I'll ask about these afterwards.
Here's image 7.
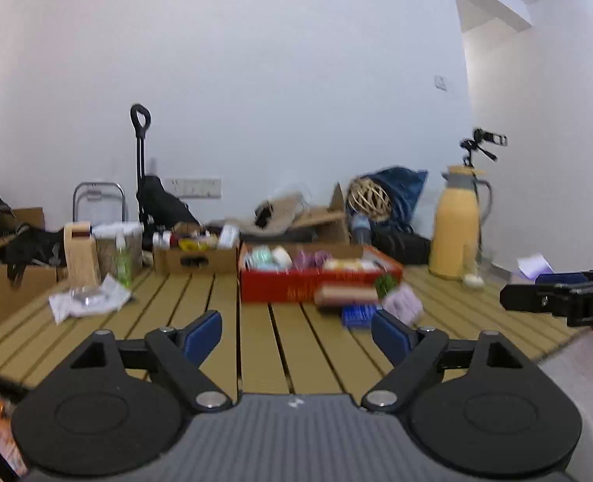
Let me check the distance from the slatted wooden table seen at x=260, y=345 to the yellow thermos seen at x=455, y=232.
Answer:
Close to 581 millimetres.
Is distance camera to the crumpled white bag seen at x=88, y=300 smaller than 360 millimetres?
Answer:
no
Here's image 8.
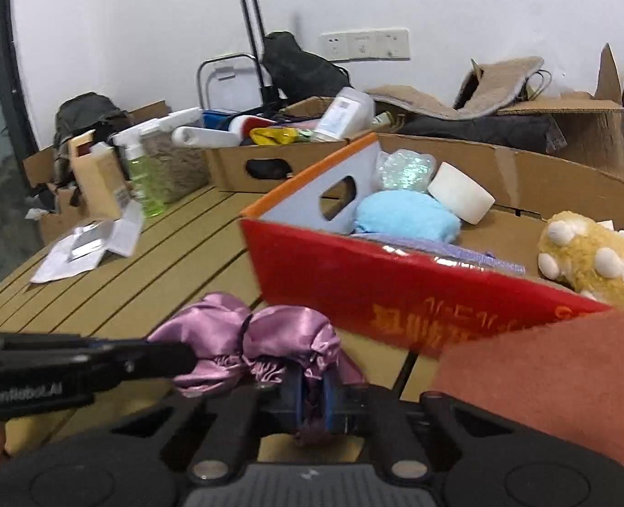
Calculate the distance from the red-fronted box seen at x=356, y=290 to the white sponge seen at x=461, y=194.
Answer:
Best guess: 164 millimetres.
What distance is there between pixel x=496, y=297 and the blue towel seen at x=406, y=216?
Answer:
Close to 131 millimetres.
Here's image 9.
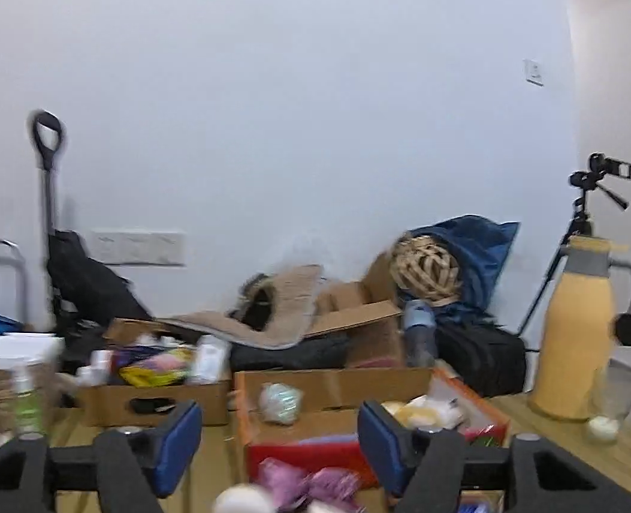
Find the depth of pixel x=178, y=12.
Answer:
The camera is 1073 millimetres from pixel x=178, y=12.
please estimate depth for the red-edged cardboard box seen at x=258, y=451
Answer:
Maybe 425 millimetres.
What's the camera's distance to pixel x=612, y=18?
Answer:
Pixel x=612, y=18 sits about 2057 millimetres away.
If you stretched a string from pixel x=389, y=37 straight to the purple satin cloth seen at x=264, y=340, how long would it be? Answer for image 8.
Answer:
About 903 millimetres apart.
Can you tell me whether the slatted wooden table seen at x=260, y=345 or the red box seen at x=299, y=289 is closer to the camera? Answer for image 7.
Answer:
The slatted wooden table, by the look of it.
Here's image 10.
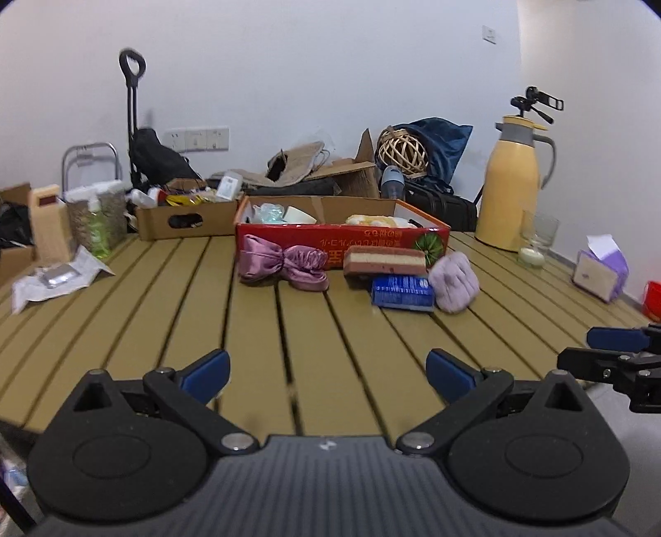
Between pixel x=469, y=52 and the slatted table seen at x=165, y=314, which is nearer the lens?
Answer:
The slatted table seen at x=165, y=314 is closer to the camera.
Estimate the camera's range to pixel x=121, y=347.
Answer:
Around 248 millimetres.
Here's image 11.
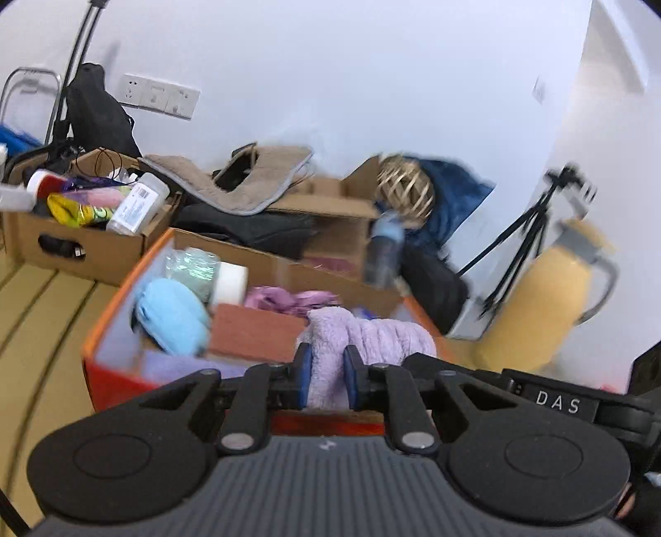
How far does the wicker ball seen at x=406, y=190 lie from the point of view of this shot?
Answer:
Close to 819 millimetres.
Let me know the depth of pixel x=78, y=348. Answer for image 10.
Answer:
Roughly 232 millimetres.
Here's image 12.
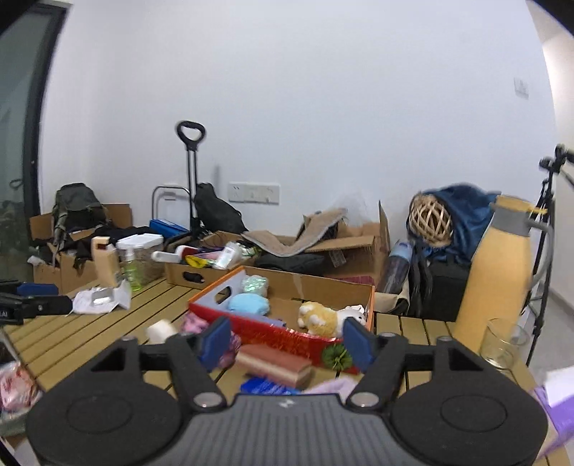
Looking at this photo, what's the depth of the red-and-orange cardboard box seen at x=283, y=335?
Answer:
Looks like 402 millimetres.
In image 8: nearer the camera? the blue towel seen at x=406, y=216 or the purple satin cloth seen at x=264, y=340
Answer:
The purple satin cloth, it seems.
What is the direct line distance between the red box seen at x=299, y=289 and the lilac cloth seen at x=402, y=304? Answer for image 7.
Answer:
approx 192 millimetres
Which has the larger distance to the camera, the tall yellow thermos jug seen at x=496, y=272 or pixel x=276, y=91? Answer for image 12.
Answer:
That's pixel x=276, y=91.
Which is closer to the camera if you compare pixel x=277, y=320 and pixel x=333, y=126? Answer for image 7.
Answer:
Pixel x=277, y=320 is in front.
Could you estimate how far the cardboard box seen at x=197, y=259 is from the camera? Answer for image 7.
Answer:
Around 676 millimetres.
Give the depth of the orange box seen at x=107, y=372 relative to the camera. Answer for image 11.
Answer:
Approximately 136 millimetres.
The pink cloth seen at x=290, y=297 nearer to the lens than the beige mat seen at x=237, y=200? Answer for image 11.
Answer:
yes
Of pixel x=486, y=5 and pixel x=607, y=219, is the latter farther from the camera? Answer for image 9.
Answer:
yes
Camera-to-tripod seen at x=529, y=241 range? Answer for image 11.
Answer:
Around 890 millimetres.
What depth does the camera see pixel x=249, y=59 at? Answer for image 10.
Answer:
Depth: 905 millimetres.
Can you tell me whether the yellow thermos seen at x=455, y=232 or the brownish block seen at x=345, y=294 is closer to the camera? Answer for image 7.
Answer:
Looks like the brownish block.
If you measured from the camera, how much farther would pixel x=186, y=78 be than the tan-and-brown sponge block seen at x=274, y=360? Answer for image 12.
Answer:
Looks like 750 millimetres.
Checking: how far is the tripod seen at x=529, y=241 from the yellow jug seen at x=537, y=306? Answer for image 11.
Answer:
Roughly 621 millimetres in a straight line.
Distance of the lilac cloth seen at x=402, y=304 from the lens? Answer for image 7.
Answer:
439 millimetres.
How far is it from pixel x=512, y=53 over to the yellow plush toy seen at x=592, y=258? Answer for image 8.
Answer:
About 730 millimetres.
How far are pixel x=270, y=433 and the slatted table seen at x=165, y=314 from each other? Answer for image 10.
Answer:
It comes to 203 millimetres.
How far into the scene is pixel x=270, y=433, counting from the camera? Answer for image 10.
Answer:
Around 187 millimetres.
